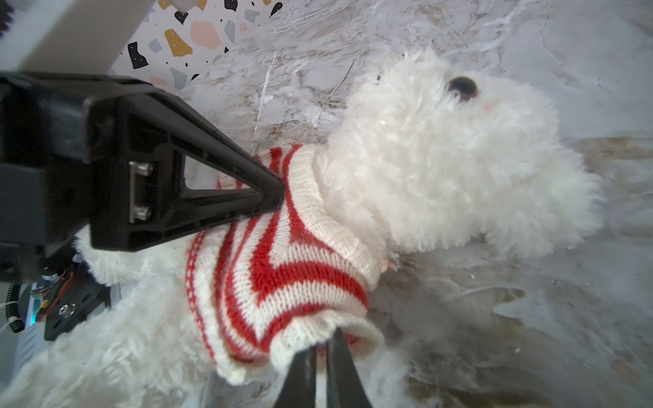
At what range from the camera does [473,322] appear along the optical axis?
0.455 feet

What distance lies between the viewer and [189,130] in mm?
104

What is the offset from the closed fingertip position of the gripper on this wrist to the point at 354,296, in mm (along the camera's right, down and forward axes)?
(15, -13, 3)

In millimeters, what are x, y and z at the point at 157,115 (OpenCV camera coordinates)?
(-68, -33, 95)

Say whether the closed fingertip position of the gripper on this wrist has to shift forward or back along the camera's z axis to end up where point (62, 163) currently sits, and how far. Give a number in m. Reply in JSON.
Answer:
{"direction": "back", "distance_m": 0.018}

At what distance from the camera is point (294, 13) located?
1.584ft

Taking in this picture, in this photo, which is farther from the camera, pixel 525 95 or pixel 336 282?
pixel 525 95

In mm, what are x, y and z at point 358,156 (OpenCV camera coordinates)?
(20, -23, 126)

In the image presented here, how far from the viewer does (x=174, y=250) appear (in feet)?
0.429

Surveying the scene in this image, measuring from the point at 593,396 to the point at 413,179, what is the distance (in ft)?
0.426

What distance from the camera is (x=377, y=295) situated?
0.536 ft

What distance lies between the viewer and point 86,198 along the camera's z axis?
3.61 inches

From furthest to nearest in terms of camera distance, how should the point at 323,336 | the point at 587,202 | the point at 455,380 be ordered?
the point at 455,380 → the point at 587,202 → the point at 323,336

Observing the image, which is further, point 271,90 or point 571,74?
point 271,90

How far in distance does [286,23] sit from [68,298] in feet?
1.761

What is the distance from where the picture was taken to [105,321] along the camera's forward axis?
0.135 metres

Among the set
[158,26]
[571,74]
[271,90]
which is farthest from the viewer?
[158,26]

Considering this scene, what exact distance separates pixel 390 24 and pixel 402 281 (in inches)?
13.62

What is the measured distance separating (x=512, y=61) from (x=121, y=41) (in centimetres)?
31.4

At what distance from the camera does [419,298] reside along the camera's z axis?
0.506 feet

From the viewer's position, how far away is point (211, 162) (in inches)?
4.34

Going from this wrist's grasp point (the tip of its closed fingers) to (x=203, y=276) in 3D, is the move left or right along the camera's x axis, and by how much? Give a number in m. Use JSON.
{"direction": "left", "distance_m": 0.058}

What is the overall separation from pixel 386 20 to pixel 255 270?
1.295ft

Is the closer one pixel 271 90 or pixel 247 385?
pixel 247 385

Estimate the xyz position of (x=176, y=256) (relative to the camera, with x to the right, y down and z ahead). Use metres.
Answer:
(-0.083, 0.030, 0.131)

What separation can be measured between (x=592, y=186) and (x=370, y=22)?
1.189 feet

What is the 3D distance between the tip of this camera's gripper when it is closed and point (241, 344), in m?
0.037
